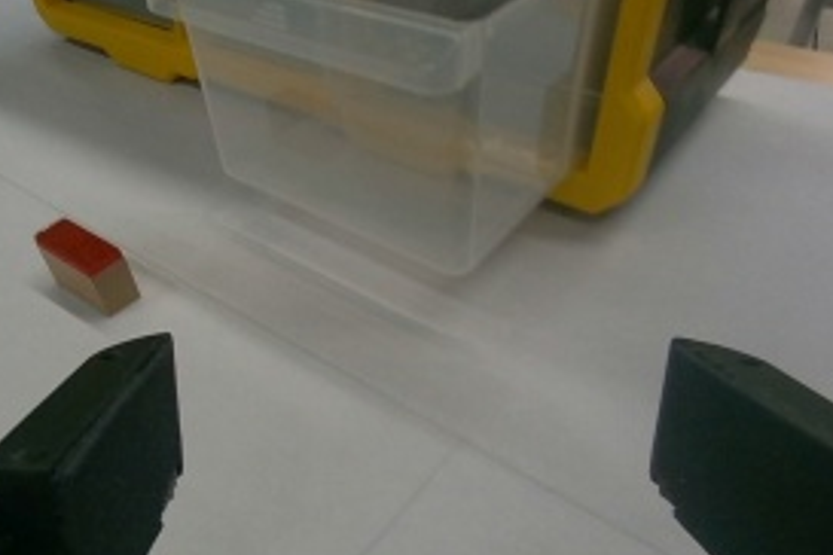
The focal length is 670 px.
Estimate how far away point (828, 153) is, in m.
0.291
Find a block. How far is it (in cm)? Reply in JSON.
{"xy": [83, 260], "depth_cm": 23.2}
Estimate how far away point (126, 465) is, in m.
0.078
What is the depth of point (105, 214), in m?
0.293
